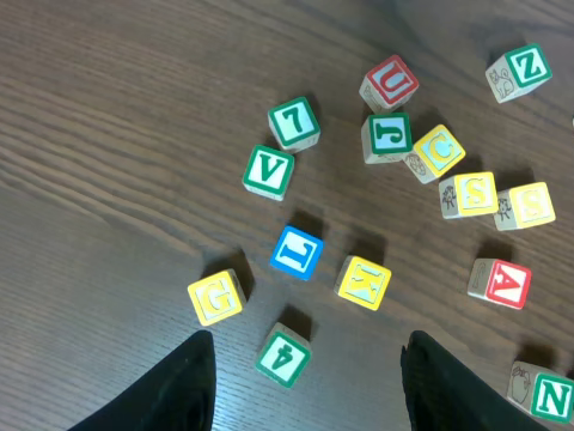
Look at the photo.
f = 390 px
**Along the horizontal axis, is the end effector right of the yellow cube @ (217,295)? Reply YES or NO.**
YES.

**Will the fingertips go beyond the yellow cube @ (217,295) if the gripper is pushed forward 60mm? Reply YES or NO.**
NO.

